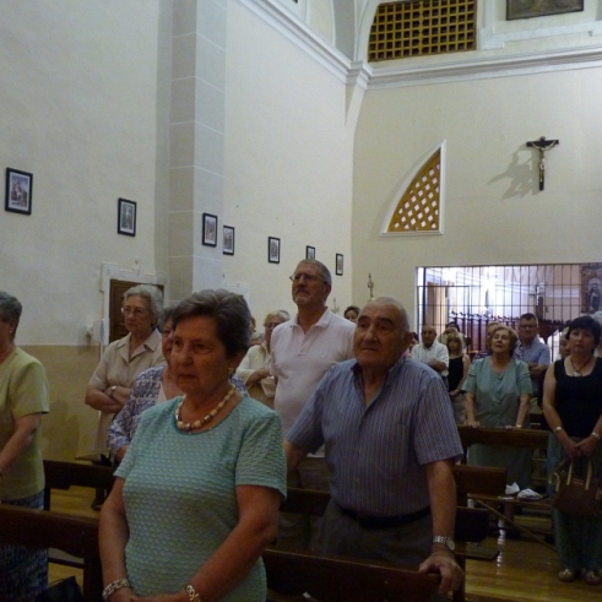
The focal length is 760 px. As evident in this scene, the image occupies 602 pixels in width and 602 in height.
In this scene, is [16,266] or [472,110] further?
[472,110]

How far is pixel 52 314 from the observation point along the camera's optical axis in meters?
6.30

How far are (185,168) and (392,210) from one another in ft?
14.5

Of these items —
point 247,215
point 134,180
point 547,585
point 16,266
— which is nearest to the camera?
point 547,585

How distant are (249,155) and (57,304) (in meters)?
3.54

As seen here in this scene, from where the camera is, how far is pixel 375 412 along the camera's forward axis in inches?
82.9

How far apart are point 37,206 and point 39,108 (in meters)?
0.79

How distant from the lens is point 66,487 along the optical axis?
343cm

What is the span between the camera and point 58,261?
634 cm

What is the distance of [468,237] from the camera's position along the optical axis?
35.3ft

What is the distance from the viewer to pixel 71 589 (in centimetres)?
345

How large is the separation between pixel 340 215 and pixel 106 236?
501 centimetres

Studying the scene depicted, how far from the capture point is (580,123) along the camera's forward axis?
33.6 ft

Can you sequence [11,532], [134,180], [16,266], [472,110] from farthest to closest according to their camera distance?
[472,110] → [134,180] → [16,266] → [11,532]

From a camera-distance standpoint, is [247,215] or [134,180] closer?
[134,180]

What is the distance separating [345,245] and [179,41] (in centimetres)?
450

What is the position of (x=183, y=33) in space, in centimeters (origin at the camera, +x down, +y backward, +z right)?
(-268, -767, -118)

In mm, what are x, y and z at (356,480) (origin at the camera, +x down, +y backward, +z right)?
(498, -2094, 154)

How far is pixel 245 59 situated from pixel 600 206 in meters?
5.03

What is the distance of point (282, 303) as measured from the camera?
32.0 ft

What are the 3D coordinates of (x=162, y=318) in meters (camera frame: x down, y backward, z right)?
(0.07, -2.96, -0.54)

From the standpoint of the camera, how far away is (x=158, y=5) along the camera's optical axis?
7543 mm

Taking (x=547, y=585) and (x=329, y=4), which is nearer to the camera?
(x=547, y=585)
